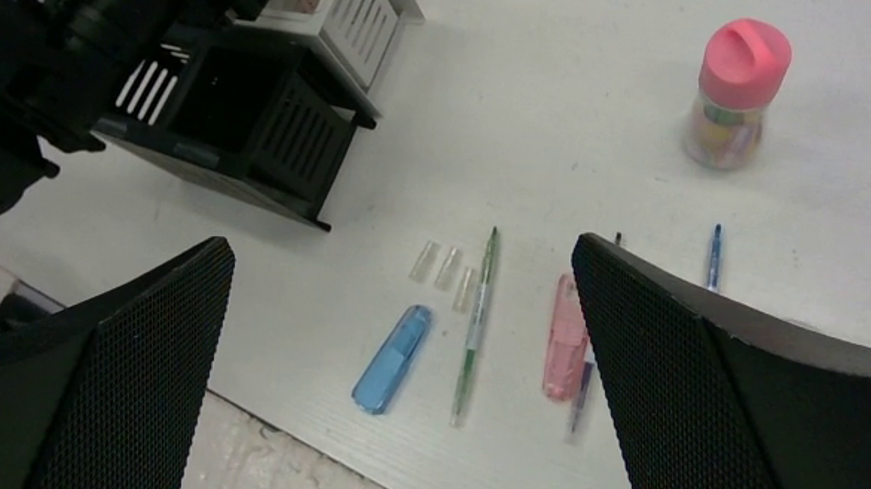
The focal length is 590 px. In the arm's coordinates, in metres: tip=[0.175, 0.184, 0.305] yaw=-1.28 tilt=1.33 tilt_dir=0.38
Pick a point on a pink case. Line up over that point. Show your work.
Pink case: at (568, 329)
Where the gripper would land: (560, 362)
Error right in the picture ≈ 0.007 m
Error up in the picture ≈ 0.021 m
Picture right, in the arm's axes = (cos(yaw), sin(yaw)) = (cos(-1.28), sin(-1.28)) = (0.287, -0.958)
Picture up, in the arm's axes = (-sin(yaw), cos(yaw)) = (0.958, 0.287)
Move = error right × picture right + error up × picture up = 0.007 × (0.287, -0.958) + 0.021 × (0.958, 0.287) = (0.022, -0.001) m
Target = tip + move = (0.175, 0.184) + (0.022, -0.001) = (0.197, 0.183) m
Distance to move = √(0.022² + (-0.001)²) = 0.022 m
Already lined up (within 0.02 m)? 0.022 ≥ 0.02, so no
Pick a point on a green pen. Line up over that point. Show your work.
Green pen: at (476, 329)
Where the gripper would land: (560, 362)
Error right in the picture ≈ -0.058 m
Error up in the picture ≈ 0.026 m
Picture right, in the arm's axes = (cos(yaw), sin(yaw)) = (cos(-1.28), sin(-1.28)) = (0.287, -0.958)
Picture up, in the arm's axes = (-sin(yaw), cos(yaw)) = (0.958, 0.287)
Move = error right × picture right + error up × picture up = -0.058 × (0.287, -0.958) + 0.026 × (0.958, 0.287) = (0.008, 0.063) m
Target = tip + move = (0.175, 0.184) + (0.008, 0.063) = (0.183, 0.247) m
Distance to move = √(0.008² + 0.063²) = 0.064 m
Already lined up (within 0.02 m)? 0.064 ≥ 0.02, so no
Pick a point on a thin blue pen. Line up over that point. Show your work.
Thin blue pen: at (717, 234)
Where the gripper would land: (560, 362)
Error right in the picture ≈ 0.112 m
Error up in the picture ≈ 0.078 m
Picture right, in the arm's axes = (cos(yaw), sin(yaw)) = (cos(-1.28), sin(-1.28)) = (0.287, -0.958)
Picture up, in the arm's axes = (-sin(yaw), cos(yaw)) = (0.958, 0.287)
Move = error right × picture right + error up × picture up = 0.112 × (0.287, -0.958) + 0.078 × (0.958, 0.287) = (0.107, -0.085) m
Target = tip + move = (0.175, 0.184) + (0.107, -0.085) = (0.282, 0.099) m
Distance to move = √(0.107² + (-0.085)²) = 0.137 m
Already lined up (within 0.02 m)? 0.137 ≥ 0.02, so no
